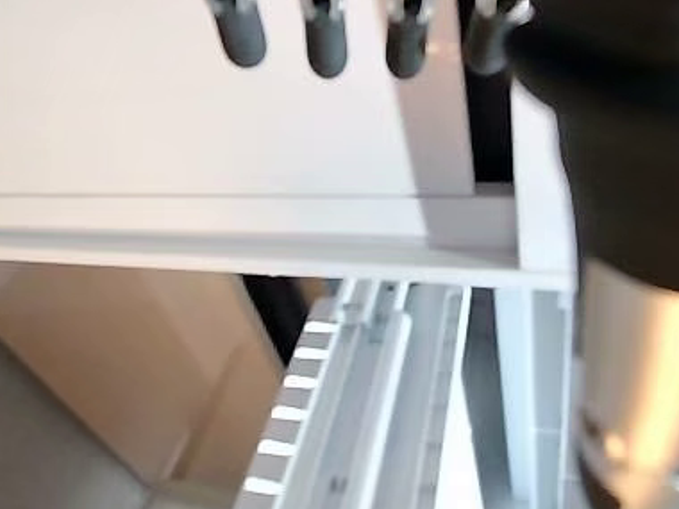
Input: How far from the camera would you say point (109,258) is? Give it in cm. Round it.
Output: About 59 cm.
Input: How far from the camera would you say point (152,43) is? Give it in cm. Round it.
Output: About 44 cm.
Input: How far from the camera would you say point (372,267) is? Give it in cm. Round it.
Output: About 49 cm.
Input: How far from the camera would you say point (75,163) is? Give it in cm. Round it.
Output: About 55 cm.
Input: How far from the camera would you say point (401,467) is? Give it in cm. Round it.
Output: About 46 cm.
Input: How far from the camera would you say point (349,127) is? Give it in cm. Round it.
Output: About 43 cm.
